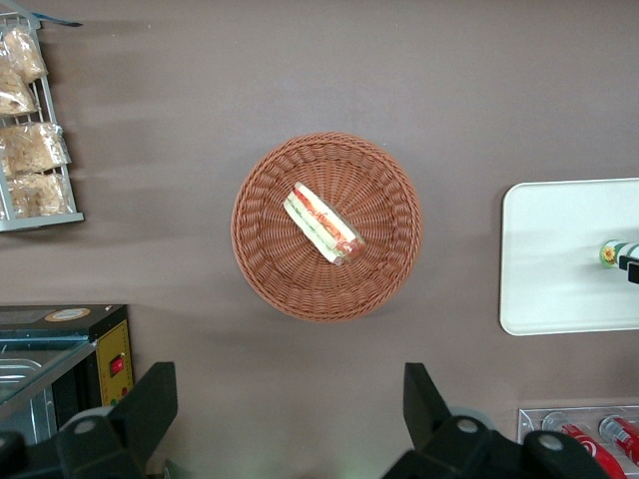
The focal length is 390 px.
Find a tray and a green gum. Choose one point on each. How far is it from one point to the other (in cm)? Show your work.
Tray: at (558, 259), depth ≈ 63.7 cm
Green gum: at (611, 253), depth ≈ 60.7 cm
Difference in the image plane ≈ 6.7 cm
Depth difference = 63.7 - 60.7 = 3.0 cm
Total distance = sqrt(difference in the image plane^2 + depth difference^2) = sqrt(6.7^2 + 3.0^2) = 7.3 cm
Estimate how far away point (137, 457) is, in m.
0.107
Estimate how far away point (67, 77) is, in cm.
57.6
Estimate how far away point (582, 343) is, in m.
0.662
